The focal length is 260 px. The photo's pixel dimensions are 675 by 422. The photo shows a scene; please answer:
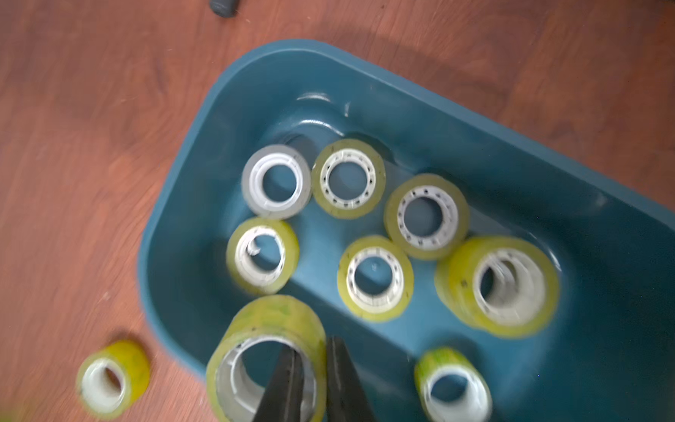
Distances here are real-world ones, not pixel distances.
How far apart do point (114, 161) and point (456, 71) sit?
0.888 feet

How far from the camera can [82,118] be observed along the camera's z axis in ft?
0.645

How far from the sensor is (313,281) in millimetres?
186

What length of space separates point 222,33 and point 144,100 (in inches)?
3.16

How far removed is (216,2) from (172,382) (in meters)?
0.276

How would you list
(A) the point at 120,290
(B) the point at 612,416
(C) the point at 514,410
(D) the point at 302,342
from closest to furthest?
(D) the point at 302,342
(B) the point at 612,416
(C) the point at 514,410
(A) the point at 120,290

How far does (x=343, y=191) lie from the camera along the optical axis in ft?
0.597

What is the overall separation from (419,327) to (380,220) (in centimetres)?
7.4

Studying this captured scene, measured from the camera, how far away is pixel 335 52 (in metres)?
0.124

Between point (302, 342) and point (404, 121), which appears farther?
point (404, 121)

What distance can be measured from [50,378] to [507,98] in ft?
1.358

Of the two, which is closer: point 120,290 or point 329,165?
point 329,165

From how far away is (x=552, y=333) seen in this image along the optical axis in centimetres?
17.0

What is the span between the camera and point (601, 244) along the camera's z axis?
0.491 ft

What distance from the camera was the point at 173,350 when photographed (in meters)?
0.124

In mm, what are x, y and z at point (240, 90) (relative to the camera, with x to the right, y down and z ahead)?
(-53, -61, 135)

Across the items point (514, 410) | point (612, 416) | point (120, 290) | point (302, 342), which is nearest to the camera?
point (302, 342)

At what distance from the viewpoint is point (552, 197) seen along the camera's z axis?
13.8cm

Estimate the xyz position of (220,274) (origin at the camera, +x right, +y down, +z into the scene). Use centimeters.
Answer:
(-8.4, 4.2, 17.6)

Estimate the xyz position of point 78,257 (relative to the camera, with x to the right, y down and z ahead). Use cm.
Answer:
(-21.7, 3.6, 19.7)

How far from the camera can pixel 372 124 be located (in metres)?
0.166

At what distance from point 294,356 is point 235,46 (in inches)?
8.09

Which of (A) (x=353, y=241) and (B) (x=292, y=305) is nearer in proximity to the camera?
(B) (x=292, y=305)
